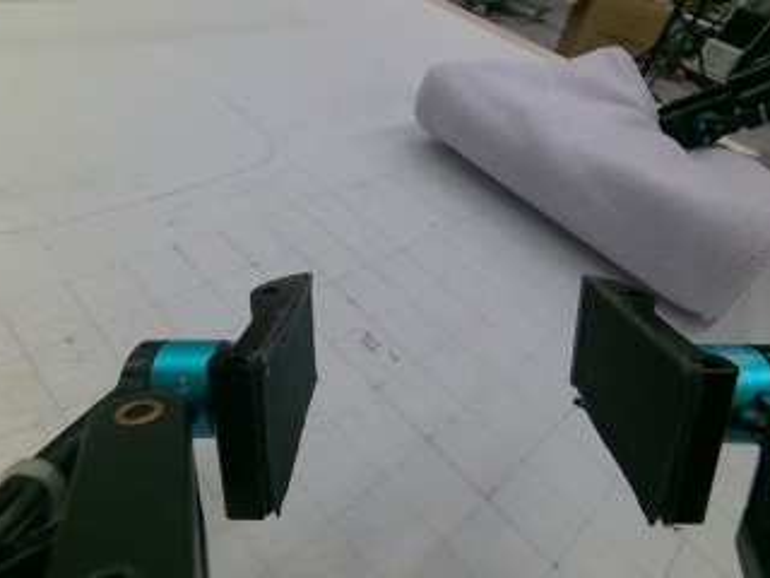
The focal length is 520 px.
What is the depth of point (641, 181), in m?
0.233
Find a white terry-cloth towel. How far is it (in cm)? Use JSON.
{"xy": [686, 213], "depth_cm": 22.2}
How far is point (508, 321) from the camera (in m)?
0.211
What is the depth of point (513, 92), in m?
0.275
